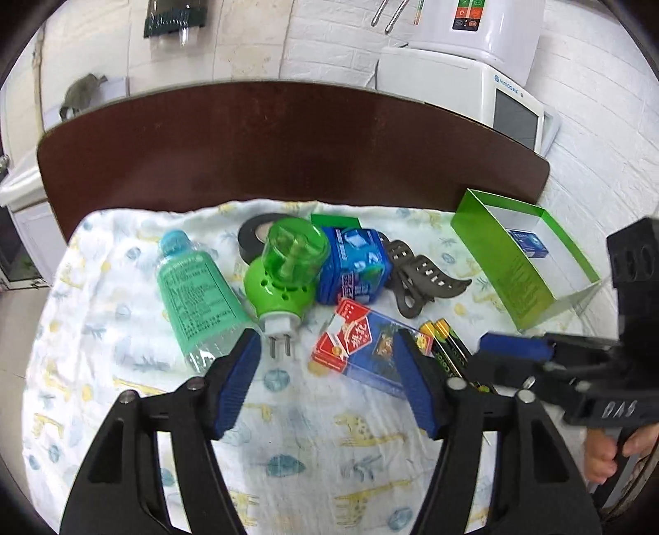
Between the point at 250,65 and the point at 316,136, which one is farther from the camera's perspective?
the point at 250,65

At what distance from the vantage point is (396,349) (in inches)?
4.49

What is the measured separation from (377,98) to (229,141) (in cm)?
15.9

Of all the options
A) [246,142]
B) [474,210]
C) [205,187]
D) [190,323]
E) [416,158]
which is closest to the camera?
[190,323]

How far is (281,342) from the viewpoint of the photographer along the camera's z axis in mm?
189

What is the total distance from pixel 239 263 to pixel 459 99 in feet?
1.402

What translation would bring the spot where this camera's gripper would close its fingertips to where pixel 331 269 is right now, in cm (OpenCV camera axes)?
(0.1, -3.5, 6.2)

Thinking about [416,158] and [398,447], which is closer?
[398,447]

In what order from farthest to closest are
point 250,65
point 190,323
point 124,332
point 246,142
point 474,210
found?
point 250,65
point 474,210
point 246,142
point 124,332
point 190,323

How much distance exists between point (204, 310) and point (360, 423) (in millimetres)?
133

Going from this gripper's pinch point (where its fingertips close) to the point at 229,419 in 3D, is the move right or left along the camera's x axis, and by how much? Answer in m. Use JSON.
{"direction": "left", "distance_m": 0.034}

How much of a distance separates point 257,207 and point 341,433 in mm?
239

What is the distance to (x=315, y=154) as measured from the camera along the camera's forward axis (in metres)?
0.253

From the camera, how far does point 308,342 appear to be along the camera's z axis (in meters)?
0.199

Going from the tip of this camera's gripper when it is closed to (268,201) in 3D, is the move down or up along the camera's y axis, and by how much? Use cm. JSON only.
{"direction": "up", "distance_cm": 11.2}

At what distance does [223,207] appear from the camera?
0.254 metres

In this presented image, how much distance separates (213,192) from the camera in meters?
0.252

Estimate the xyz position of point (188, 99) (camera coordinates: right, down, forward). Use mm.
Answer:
(-136, -163, 172)

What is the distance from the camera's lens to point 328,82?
0.200 metres

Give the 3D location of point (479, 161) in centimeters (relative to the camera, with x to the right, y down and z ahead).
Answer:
(21.7, -15.7, 29.7)

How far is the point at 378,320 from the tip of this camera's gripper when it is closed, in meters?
0.085

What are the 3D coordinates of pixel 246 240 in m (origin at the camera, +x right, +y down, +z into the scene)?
(-0.085, -0.029, 0.245)

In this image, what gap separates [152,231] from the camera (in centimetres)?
23.8

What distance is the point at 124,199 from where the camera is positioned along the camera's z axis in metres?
0.217

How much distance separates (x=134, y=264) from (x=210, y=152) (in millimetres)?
148

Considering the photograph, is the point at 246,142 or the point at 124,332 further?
the point at 246,142

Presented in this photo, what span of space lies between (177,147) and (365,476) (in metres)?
0.333
